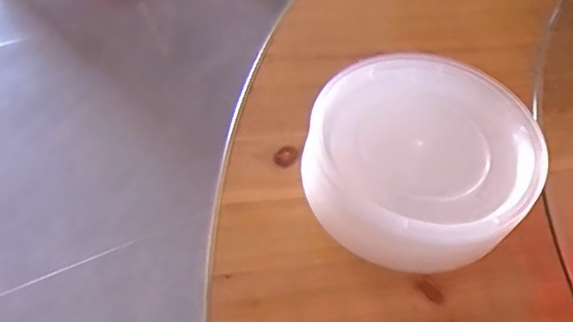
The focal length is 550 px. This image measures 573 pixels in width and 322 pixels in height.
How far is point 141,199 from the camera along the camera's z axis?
1.36 metres

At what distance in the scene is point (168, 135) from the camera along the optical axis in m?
1.52

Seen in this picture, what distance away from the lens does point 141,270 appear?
4.067ft

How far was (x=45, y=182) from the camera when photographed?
4.577 feet

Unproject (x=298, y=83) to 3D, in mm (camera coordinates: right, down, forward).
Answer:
(12, -77, 540)

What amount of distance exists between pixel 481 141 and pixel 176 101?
4.291 feet

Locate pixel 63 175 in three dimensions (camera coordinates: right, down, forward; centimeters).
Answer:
(-57.6, 3.7, 141.8)

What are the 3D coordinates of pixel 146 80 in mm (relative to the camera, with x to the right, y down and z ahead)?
(-427, -245, 1677)

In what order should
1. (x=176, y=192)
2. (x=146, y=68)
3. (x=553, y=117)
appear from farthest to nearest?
(x=146, y=68) > (x=176, y=192) > (x=553, y=117)

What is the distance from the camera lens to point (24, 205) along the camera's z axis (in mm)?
1334

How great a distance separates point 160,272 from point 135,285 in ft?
0.20

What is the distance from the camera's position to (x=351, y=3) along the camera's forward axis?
59.9cm

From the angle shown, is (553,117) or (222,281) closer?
(222,281)

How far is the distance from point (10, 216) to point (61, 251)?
176 mm

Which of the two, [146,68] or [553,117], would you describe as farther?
[146,68]

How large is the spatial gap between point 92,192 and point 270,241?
1064 mm

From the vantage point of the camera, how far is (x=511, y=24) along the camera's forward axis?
0.61 metres

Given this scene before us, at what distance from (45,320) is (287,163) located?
0.93m

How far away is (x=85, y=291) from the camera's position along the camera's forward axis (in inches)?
47.80

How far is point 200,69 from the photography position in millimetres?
1733

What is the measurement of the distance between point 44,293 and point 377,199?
1.04 metres

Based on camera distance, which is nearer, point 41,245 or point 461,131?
point 461,131

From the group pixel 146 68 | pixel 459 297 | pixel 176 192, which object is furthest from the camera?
pixel 146 68
